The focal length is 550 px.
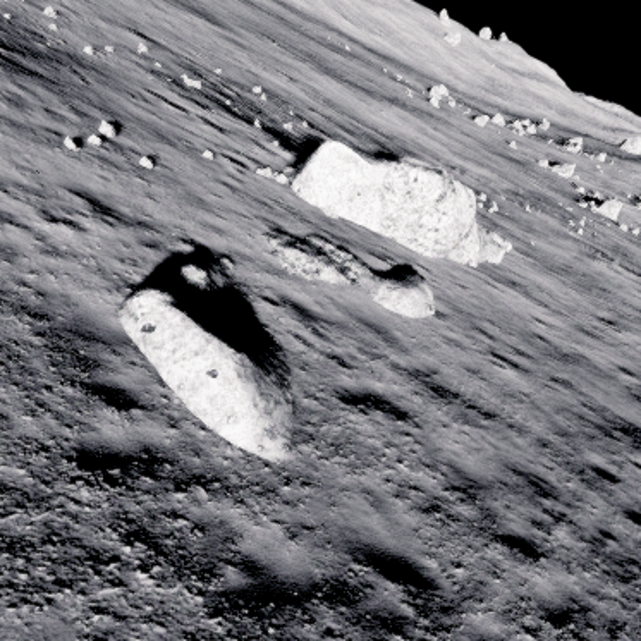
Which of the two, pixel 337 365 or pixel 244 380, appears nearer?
pixel 244 380

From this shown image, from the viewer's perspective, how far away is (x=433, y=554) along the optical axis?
21.4 feet

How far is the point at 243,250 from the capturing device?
11412 millimetres

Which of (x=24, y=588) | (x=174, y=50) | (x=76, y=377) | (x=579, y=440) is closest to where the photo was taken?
(x=24, y=588)

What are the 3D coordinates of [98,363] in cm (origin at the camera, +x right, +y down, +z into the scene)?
(-277, 57, 688)

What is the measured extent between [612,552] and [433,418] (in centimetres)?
349

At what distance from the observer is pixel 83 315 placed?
7.57m

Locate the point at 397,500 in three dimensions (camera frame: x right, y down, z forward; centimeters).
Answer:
(103, 242, 707)

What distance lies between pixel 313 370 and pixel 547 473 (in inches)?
181

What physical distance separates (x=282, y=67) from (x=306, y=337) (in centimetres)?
2780

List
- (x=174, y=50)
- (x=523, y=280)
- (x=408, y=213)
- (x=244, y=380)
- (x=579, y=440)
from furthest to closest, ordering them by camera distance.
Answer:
(x=174, y=50), (x=523, y=280), (x=408, y=213), (x=579, y=440), (x=244, y=380)

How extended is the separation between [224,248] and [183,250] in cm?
101

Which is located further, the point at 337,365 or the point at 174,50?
the point at 174,50

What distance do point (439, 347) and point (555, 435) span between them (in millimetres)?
2974

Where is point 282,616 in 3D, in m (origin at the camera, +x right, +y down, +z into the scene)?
(-0.36, 2.82, 4.95)

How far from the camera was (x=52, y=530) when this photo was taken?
4747 millimetres

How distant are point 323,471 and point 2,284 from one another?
193 inches

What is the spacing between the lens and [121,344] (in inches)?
291

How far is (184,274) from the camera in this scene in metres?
9.04

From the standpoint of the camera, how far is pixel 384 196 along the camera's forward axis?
15.9 metres

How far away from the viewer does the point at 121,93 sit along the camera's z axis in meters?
16.1

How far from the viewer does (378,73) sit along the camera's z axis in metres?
56.8

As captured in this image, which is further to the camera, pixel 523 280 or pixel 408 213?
pixel 523 280
